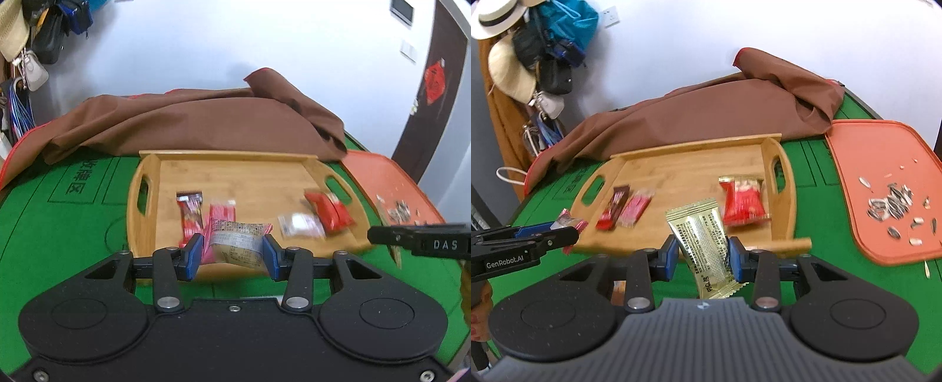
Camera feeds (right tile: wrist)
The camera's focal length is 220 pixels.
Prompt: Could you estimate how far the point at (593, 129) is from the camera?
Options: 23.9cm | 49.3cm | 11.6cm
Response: 49.3cm

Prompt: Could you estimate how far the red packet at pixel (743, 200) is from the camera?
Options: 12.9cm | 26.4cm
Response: 26.4cm

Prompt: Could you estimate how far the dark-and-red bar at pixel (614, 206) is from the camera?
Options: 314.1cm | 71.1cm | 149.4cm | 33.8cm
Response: 33.8cm

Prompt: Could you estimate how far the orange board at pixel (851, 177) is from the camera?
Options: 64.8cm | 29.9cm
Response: 29.9cm

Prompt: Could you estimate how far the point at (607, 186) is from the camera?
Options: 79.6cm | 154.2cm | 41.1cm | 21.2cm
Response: 41.1cm

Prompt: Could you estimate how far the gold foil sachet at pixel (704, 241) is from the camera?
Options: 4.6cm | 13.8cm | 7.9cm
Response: 13.8cm

